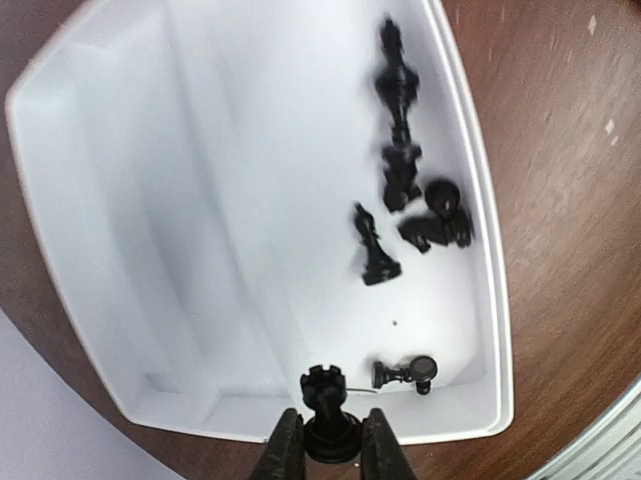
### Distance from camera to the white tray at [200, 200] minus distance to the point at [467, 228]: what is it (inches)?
1.6

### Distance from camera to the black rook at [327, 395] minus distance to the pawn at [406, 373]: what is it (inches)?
-3.6

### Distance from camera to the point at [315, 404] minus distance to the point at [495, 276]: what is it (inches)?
-1.3

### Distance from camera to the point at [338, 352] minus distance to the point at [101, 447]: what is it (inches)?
-4.4

